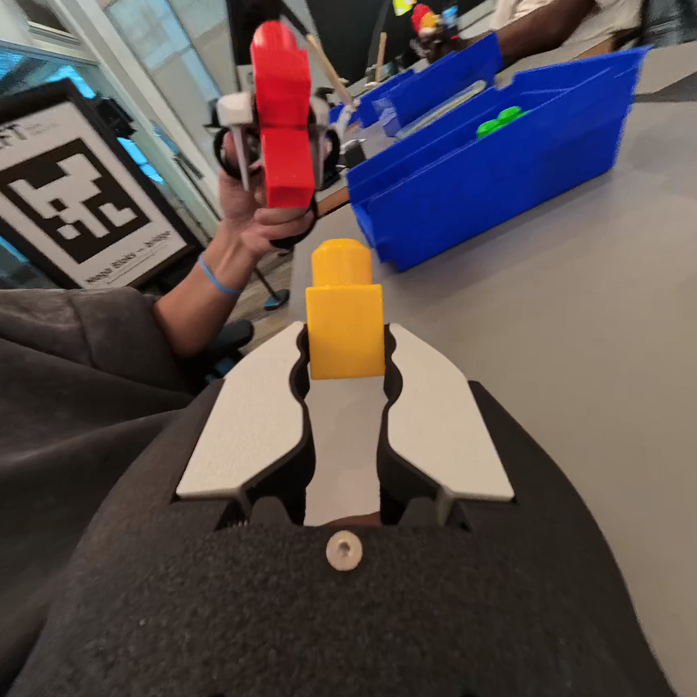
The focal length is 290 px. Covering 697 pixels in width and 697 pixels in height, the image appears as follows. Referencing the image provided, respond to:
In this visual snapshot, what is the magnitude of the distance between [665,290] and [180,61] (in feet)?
18.804

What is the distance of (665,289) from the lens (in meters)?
0.211

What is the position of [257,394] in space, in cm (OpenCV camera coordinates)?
(-2.7, 1.4, 8.7)

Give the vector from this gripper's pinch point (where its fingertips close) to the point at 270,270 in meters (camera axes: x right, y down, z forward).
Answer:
(-0.784, -0.782, 2.817)

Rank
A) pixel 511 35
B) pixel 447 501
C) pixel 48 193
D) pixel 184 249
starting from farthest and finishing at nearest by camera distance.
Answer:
pixel 511 35 → pixel 184 249 → pixel 48 193 → pixel 447 501

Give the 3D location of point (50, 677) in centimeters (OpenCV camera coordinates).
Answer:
(-4.0, 4.5, 4.0)

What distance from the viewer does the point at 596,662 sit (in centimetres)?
3.9

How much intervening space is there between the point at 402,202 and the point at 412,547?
33.5 cm

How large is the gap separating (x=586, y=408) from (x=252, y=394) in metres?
0.200

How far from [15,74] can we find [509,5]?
480.0 centimetres

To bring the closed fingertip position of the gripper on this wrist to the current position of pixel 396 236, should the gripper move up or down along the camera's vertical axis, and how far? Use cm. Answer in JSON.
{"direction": "up", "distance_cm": 12.2}

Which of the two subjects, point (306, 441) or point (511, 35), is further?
point (511, 35)

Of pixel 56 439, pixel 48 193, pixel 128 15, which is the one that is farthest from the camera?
pixel 128 15

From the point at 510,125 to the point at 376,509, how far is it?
14.46 inches

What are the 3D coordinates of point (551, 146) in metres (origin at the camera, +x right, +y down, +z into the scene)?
(0.214, -0.212, 0.307)

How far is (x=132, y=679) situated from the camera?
0.037 m

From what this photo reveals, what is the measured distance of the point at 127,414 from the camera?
34.6 centimetres

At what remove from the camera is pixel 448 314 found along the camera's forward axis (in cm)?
29.1

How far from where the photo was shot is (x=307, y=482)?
77mm

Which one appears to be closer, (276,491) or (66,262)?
(276,491)

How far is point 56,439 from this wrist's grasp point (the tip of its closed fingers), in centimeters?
32.6

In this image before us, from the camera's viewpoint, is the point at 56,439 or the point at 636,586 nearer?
the point at 636,586

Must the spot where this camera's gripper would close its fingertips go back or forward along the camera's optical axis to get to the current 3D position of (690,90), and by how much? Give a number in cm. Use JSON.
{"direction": "forward", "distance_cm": 23.7}

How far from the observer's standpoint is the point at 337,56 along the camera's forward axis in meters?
2.973

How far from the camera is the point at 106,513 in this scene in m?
0.058

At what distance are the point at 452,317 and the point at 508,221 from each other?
0.172 metres

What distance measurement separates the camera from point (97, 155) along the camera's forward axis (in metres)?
0.512
